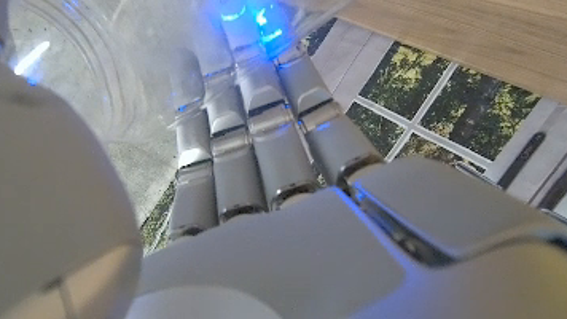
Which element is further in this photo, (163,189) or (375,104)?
(163,189)

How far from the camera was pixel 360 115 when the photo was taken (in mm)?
631

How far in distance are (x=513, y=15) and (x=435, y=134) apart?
0.194 meters

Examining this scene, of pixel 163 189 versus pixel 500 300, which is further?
pixel 163 189

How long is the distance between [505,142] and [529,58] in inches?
4.10

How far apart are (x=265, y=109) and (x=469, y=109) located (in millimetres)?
492

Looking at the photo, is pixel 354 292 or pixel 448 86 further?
pixel 448 86

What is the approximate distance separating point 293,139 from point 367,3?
1.746 feet

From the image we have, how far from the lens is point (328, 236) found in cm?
6.9

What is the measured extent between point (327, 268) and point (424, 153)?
0.518 m

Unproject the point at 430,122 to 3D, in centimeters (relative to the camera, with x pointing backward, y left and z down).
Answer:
(-55.8, -20.7, -5.2)

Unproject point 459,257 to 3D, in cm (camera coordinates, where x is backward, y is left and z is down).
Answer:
(-6.1, -2.6, 1.4)

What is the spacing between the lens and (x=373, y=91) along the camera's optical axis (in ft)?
2.068

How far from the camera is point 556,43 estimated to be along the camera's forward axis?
379 millimetres

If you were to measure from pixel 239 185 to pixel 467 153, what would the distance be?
18.91 inches

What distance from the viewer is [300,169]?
0.101m

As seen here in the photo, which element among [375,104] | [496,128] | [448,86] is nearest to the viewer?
[496,128]

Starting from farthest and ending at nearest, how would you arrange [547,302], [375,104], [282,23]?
[375,104]
[282,23]
[547,302]

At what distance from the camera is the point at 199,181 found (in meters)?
0.109

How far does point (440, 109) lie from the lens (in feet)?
1.824

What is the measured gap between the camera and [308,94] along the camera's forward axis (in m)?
0.116

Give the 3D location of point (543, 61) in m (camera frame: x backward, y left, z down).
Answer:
(-0.416, -0.265, -0.096)

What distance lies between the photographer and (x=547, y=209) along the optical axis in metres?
0.447
